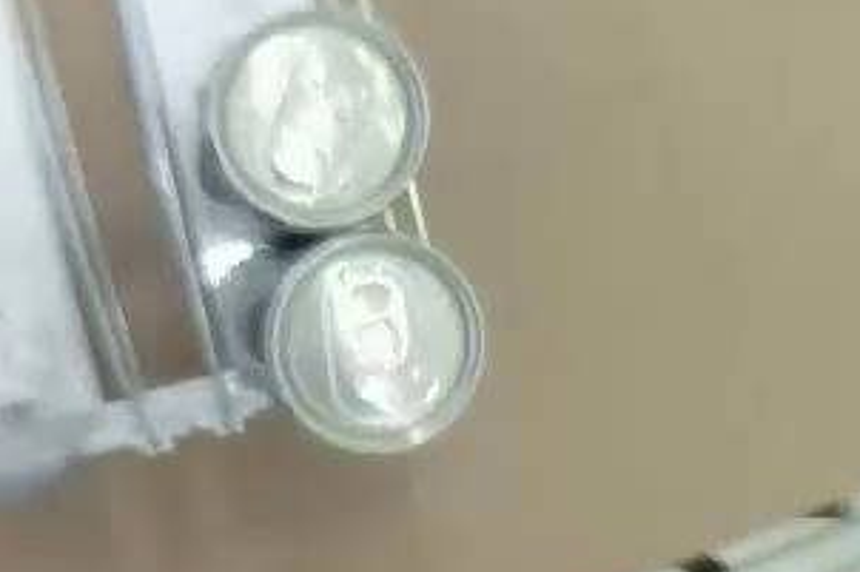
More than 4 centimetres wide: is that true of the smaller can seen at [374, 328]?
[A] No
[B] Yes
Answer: B
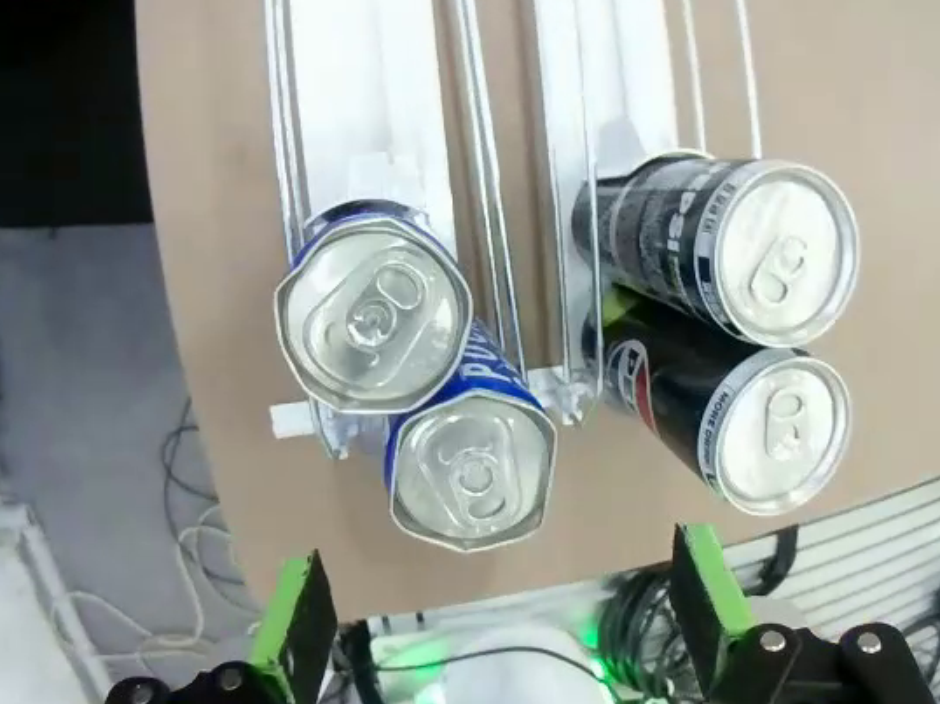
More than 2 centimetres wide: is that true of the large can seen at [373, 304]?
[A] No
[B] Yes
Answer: B
